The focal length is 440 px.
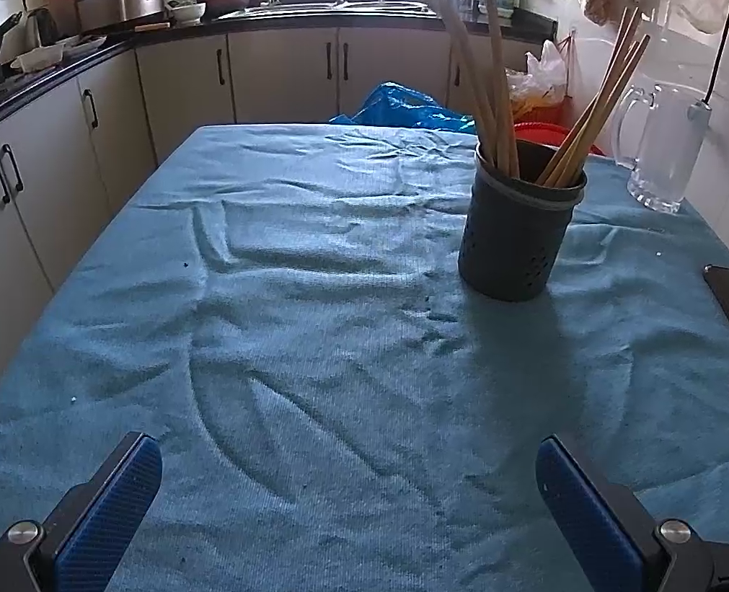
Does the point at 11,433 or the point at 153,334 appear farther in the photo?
the point at 153,334

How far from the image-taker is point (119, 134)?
125.2 cm

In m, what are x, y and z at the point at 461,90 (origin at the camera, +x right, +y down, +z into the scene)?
(0.328, -0.686, 1.346)

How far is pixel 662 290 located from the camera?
34.6cm

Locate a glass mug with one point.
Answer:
(660,152)

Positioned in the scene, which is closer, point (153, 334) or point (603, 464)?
point (603, 464)

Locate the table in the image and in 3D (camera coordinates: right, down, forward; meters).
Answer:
(282, 390), at (-0.049, 0.056, 0.257)

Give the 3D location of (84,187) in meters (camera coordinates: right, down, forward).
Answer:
(-0.833, -0.332, 1.105)

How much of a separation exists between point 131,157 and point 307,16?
2.541 feet

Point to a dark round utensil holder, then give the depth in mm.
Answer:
(520,231), 284 mm

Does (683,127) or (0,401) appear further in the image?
(683,127)

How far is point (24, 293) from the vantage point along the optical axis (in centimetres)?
87.3

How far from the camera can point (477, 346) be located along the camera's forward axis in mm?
290

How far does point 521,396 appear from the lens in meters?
0.260

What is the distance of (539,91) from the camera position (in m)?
1.087

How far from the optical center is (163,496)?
0.199 metres

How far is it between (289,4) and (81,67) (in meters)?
0.928

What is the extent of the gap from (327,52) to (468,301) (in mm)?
1258

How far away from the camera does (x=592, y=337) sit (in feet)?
0.983

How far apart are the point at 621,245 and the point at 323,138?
378 mm
